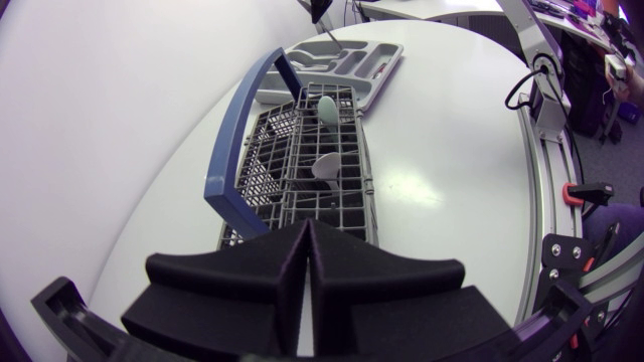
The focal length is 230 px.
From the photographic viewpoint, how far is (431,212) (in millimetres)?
267

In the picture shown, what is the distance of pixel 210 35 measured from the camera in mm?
687

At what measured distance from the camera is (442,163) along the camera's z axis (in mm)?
305

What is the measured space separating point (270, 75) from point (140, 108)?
42.1 cm

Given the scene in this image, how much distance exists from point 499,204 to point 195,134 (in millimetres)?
778

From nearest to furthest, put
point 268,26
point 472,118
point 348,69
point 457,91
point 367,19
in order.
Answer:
1. point 472,118
2. point 457,91
3. point 348,69
4. point 268,26
5. point 367,19

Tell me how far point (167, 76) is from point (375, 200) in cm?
71.2

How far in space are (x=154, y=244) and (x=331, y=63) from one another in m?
0.621

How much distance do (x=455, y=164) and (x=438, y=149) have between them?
39 millimetres

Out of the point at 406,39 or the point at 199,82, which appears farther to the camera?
the point at 199,82

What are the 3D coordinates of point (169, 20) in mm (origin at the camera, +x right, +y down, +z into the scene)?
(-475, -477, 536)

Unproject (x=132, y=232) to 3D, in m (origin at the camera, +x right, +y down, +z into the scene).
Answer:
(-0.511, 0.196, 0.477)

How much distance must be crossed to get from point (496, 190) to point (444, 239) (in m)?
0.110

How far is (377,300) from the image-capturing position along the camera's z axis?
0.121 feet

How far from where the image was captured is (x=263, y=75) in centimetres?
19.1

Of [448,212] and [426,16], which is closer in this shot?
[448,212]

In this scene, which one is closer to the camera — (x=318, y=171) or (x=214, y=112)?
(x=318, y=171)

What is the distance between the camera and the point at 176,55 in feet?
1.971

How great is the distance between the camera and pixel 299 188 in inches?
8.65

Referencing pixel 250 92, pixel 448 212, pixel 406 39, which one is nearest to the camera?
pixel 250 92

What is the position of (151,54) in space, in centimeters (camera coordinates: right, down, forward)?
(-50.7, -34.5, 52.6)

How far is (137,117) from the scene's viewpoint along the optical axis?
53.6 cm

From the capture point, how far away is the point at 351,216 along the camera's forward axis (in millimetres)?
184
